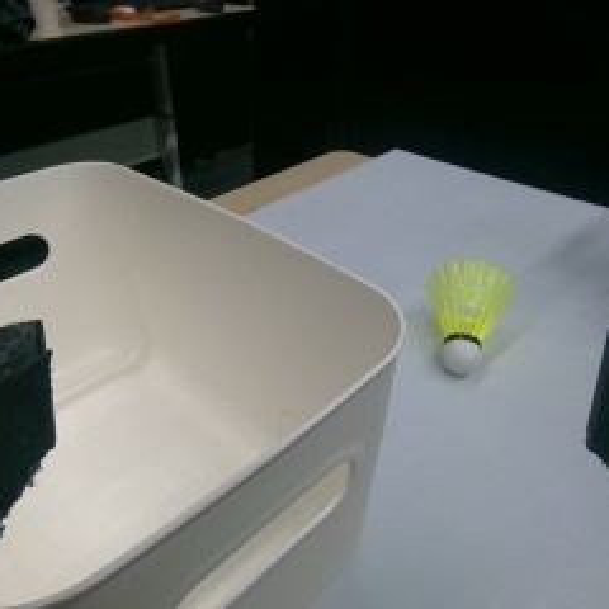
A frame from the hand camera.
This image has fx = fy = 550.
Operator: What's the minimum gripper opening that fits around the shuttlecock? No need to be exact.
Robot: 46 mm
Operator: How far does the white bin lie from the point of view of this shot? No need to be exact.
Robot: 333 mm
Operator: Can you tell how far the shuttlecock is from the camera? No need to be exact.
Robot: 412 mm
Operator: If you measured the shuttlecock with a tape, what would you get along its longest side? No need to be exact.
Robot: 75 mm
